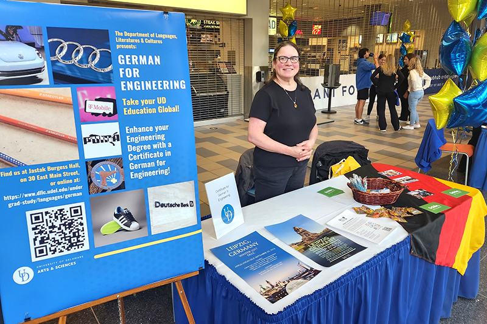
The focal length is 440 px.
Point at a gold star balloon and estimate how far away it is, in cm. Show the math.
Pixel: (444, 103)
Opposite edges: (436, 127), (451, 79)
Apparent span = √((451 - 436)² + (127 - 79)²) = 50 px
Real span ≈ 37.0 cm
Depth = focal length × real span / apparent span = 440 × 37.0 / 50 = 325.6 cm
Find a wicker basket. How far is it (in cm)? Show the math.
Pixel: (378, 196)
Opposite edges: (353, 194), (403, 189)
Apparent span = √((403 - 353)² + (194 - 189)²) = 50 px
Real span ≈ 27.7 cm
Depth = focal length × real span / apparent span = 440 × 27.7 / 50 = 243.8 cm
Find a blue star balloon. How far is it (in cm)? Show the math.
Pixel: (455, 49)
Opposite edges: (453, 73), (456, 22)
Apparent span = √((456 - 453)² + (73 - 22)²) = 51 px
Real span ≈ 36.2 cm
Depth = focal length × real span / apparent span = 440 × 36.2 / 51 = 312.3 cm
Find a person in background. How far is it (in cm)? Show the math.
Pixel: (282, 127)
Opposite edges: (276, 195), (288, 42)
Apparent span = √((288 - 276)² + (195 - 42)²) = 153 px
Real span ≈ 86.7 cm
Depth = focal length × real span / apparent span = 440 × 86.7 / 153 = 249.3 cm
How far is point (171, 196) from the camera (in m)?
1.75
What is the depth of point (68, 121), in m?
1.59
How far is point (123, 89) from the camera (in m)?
1.64
